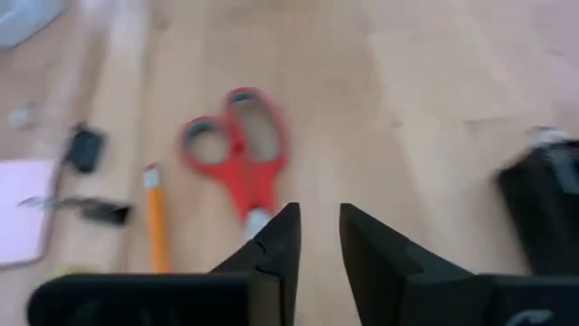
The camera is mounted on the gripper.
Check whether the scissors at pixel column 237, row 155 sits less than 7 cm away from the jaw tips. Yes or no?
No.

